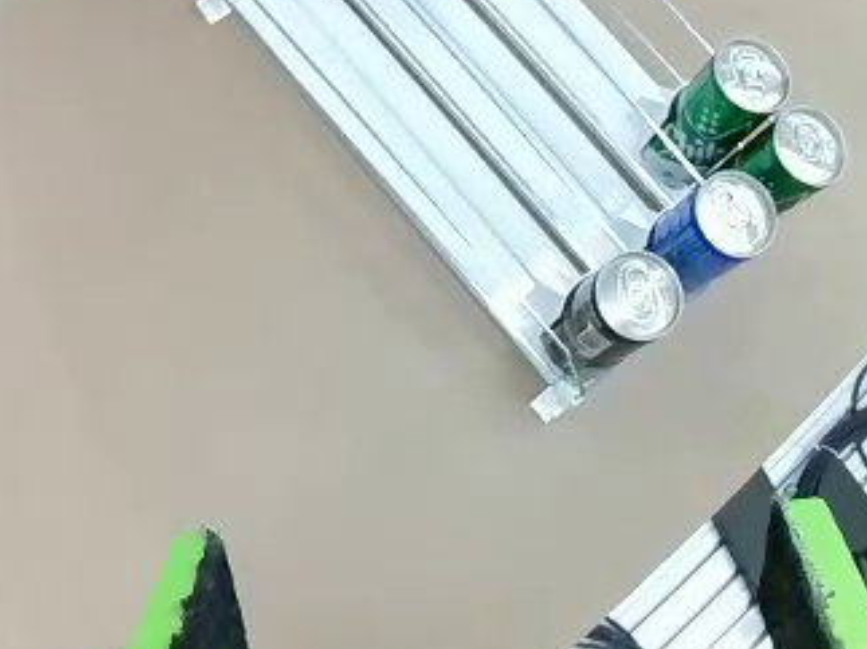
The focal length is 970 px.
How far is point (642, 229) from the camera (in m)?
0.671
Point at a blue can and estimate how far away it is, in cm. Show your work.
Location: (723, 226)
Edges: (689, 196), (741, 262)
Size in pixels = sqrt((741 - 689)**2 + (262 - 196)**2) = 84 px
True size ~ 4.7 cm
Distance = focal length * true size / size in pixels = 970 * 4.7 / 84 = 54.3 cm
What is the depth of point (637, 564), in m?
0.619
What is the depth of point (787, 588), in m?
0.123
